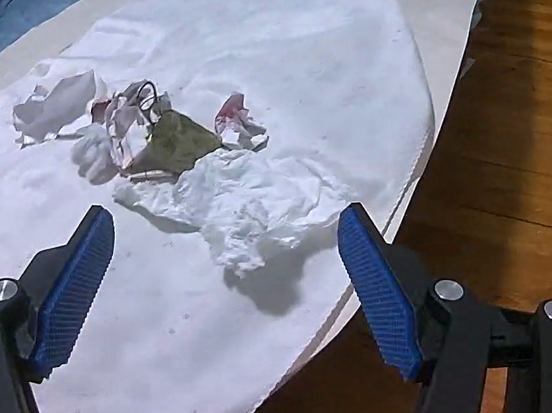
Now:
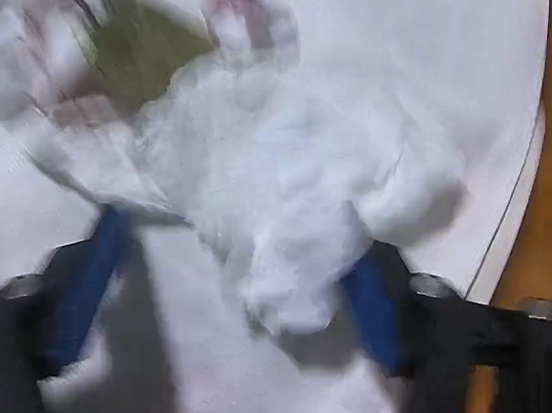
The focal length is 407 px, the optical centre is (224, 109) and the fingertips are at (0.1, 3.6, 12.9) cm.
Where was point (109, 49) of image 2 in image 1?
[164, 147]
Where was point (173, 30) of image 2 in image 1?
[198, 138]
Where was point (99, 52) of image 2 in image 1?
[158, 148]
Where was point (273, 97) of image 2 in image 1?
[247, 172]
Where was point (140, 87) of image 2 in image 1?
[179, 166]
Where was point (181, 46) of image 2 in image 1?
[201, 146]
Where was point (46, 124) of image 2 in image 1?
[128, 178]
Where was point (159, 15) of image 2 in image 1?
[190, 130]
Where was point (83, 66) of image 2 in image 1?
[149, 154]
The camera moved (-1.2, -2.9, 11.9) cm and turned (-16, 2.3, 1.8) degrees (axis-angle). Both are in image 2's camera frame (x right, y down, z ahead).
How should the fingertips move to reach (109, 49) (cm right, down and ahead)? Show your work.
Match in image 1: (164, 147)
Lens distortion: too large to triangulate
Depth by eye ≈ 14.0 cm
Right of the camera = (x − centre x) × depth ÷ focal length = (109 − 224) × 14.0 ÷ 407 = -4.0 cm
Down from the camera = (y − centre y) × depth ÷ focal length = (49 − 109) × 14.0 ÷ 407 = -2.1 cm
From the fingertips = (right, down, depth) − fingertips = (-4.0, -2.1, 14.0) − (0.1, 3.6, 12.9) = (-4.1, -5.7, 1.1) cm
Would the fingertips close on that exact spot? no
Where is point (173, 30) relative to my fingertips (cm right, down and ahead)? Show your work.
Match in image 1: (198, 138)
Lens distortion: too large to triangulate
Depth by eye ≈ 15.7 cm
Right of the camera = (x − centre x) × depth ÷ focal length = (173 − 224) × 15.7 ÷ 407 = -2.0 cm
Down from the camera = (y − centre y) × depth ÷ focal length = (30 − 109) × 15.7 ÷ 407 = -3.0 cm
From the fingertips = (right, down, depth) − fingertips = (-2.0, -3.0, 15.7) − (0.1, 3.6, 12.9) = (-2.1, -6.6, 2.8) cm
Would the fingertips close on that exact spot? no
